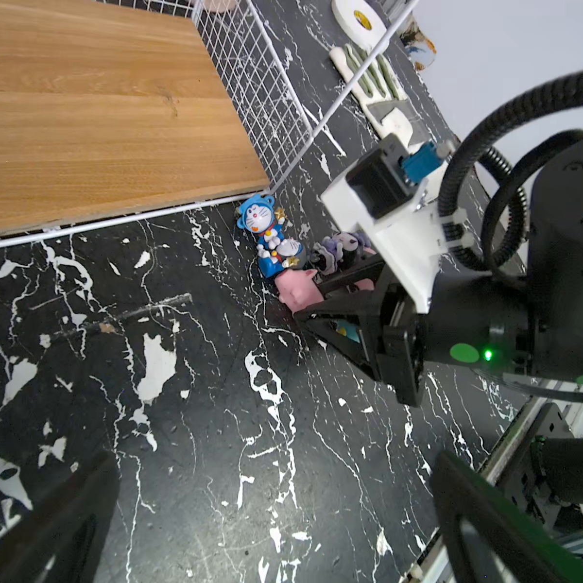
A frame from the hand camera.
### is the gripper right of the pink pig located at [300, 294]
No.

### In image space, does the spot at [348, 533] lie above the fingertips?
No.

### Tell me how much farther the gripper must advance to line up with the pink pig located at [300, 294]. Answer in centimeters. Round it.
17

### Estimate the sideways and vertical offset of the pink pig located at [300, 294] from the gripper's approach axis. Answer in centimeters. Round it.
right 2; down 4

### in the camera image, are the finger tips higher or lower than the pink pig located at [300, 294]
Lower.

